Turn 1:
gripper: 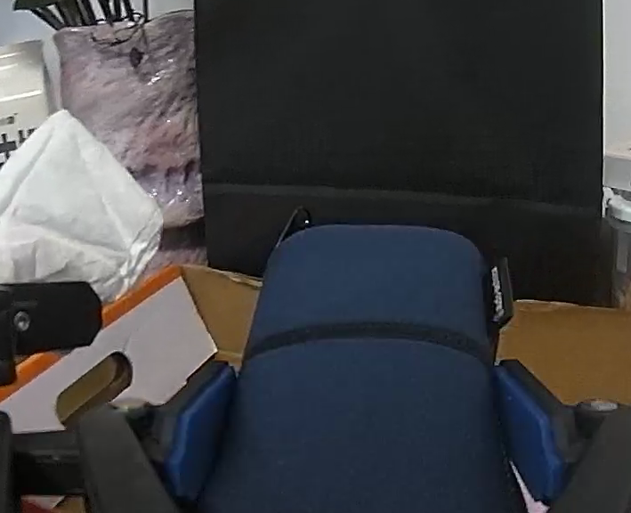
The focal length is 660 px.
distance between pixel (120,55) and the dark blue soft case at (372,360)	348 mm
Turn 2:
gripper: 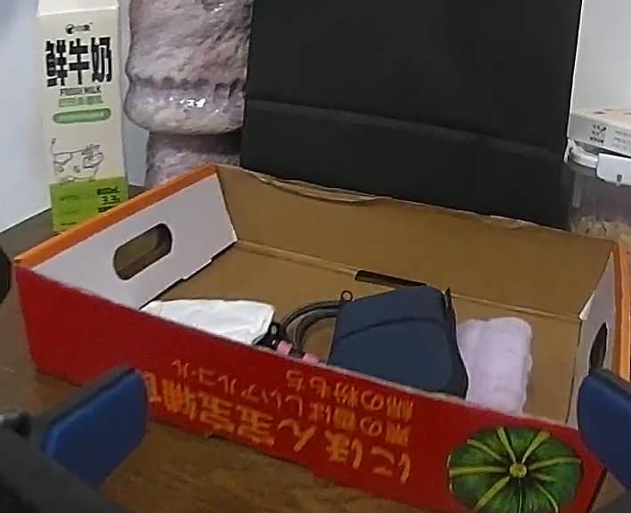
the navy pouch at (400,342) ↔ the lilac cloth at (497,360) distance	53 mm
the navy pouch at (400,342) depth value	332 mm
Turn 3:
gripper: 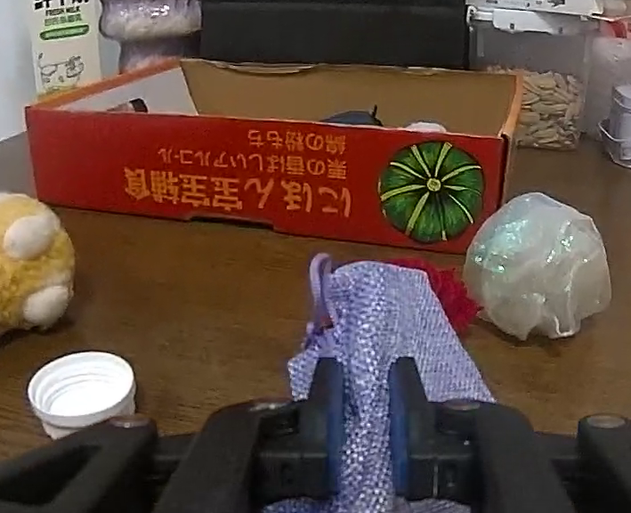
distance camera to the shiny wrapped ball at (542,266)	252 mm
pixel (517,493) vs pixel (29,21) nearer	pixel (517,493)
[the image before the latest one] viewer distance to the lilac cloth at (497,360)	333 mm
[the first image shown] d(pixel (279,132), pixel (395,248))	250 mm
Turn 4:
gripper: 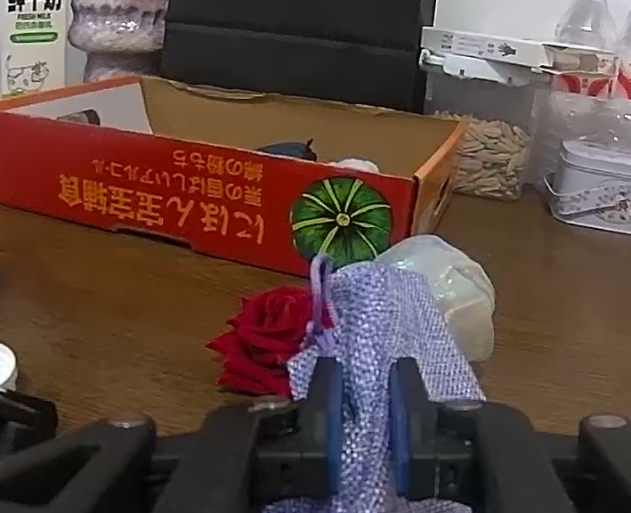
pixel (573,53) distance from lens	501 mm
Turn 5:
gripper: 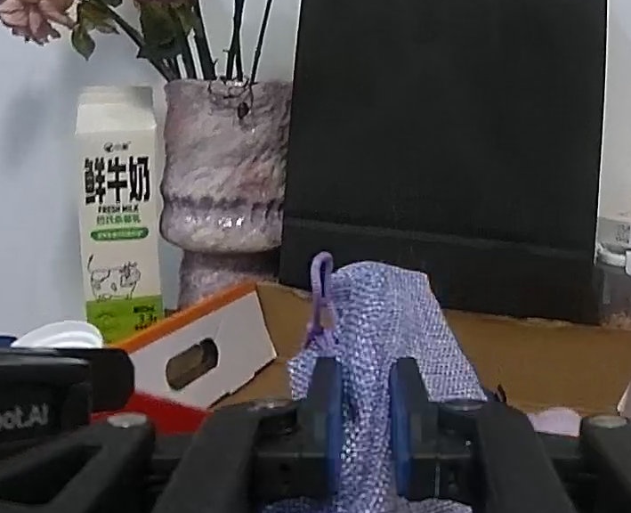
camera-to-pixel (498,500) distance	69 mm
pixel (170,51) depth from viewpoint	556 mm
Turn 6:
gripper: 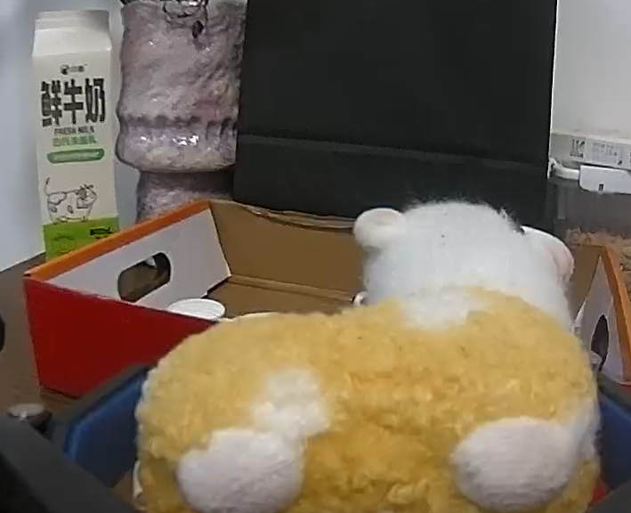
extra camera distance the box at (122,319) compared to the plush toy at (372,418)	245 mm
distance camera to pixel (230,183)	590 mm
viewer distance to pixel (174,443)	87 mm
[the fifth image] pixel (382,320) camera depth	155 mm
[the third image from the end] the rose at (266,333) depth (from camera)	265 mm
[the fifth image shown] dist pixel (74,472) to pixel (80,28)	519 mm
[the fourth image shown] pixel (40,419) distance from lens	196 mm
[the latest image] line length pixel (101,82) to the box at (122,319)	290 mm
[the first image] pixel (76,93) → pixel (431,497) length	403 mm
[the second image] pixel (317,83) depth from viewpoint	496 mm
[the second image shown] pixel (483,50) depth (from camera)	434 mm
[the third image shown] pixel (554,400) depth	244 mm
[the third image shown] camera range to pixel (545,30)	515 mm
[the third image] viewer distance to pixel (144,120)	396 mm
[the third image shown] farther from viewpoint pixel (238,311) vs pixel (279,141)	pixel (279,141)
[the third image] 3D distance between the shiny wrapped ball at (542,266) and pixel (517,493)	195 mm
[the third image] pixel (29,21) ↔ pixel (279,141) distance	385 mm
